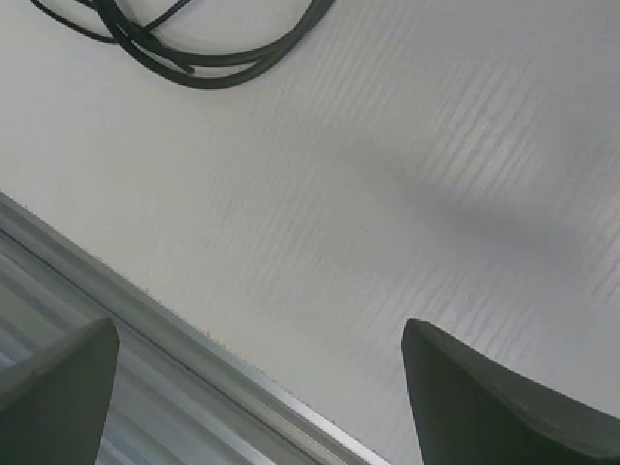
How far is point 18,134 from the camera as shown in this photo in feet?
1.134

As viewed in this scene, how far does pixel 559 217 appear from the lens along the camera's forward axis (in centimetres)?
24.0

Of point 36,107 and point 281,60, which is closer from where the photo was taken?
point 281,60

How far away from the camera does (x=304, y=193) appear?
0.279 meters

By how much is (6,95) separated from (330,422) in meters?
0.273

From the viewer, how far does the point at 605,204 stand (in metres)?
0.234

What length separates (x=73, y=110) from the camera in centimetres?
32.7

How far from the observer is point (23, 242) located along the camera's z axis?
0.357 m

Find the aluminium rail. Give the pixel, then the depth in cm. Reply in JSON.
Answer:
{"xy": [82, 281], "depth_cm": 34.2}

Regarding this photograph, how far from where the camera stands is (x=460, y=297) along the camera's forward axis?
258 mm

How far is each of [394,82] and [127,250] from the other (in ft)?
0.565

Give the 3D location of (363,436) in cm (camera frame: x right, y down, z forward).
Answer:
(2.6, 10.1, 28.3)

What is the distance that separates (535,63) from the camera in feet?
0.781

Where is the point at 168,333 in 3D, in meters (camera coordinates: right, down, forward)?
(-0.081, 0.058, 0.322)

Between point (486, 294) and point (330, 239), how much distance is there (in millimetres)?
74

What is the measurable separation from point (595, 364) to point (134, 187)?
239mm

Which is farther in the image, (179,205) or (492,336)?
(179,205)

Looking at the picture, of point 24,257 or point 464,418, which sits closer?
point 464,418
